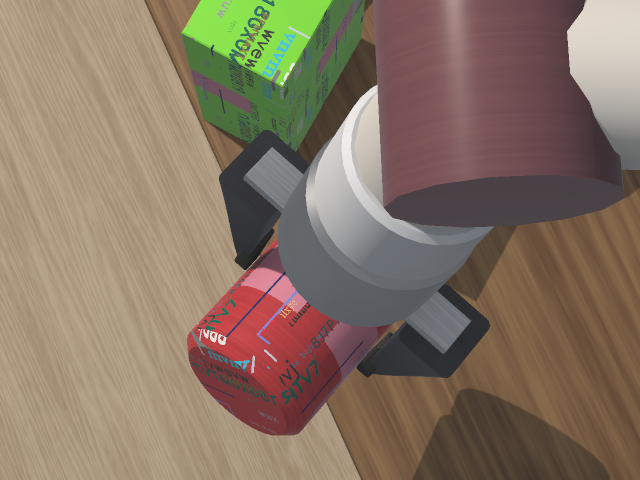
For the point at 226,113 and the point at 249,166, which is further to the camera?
the point at 226,113

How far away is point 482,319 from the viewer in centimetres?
76.0

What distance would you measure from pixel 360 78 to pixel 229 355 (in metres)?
0.300

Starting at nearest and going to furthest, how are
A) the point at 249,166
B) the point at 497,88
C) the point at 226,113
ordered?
the point at 497,88, the point at 249,166, the point at 226,113

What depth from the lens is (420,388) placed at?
1.001 m

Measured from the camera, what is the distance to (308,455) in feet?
5.934

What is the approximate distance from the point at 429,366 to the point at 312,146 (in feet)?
1.026

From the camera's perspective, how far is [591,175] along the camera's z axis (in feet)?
1.802

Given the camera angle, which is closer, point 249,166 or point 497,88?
point 497,88

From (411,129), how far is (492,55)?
0.123 ft

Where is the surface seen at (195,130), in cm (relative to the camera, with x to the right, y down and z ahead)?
(-14.2, -12.5, 187.9)

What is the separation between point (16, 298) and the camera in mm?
1841

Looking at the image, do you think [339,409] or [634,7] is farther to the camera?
[339,409]

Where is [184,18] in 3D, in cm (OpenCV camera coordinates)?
(-8.6, -14.1, 104.6)

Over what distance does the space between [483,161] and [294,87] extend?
1.185 ft

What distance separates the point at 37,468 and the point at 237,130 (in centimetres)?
89.3

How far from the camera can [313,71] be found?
3.043ft

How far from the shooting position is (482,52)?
549 mm

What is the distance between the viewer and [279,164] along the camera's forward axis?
754mm

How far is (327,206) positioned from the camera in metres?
0.670

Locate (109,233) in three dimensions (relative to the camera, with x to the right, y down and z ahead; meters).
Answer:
(-0.238, -0.007, 1.856)

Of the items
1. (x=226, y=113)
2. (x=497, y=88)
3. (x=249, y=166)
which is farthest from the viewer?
(x=226, y=113)
